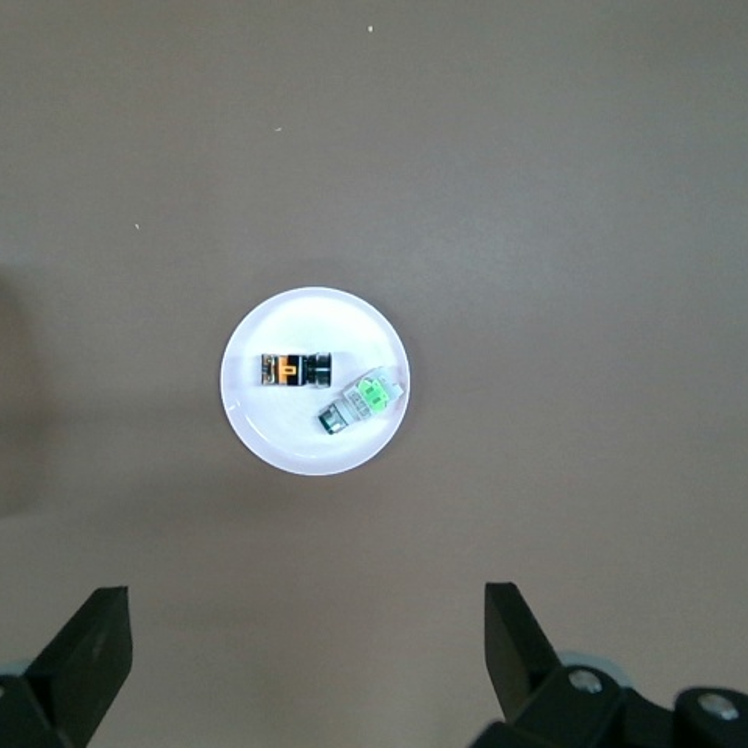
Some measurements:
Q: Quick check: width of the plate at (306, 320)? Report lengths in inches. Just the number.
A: 7.2
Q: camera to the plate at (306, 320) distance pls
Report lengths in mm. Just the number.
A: 590
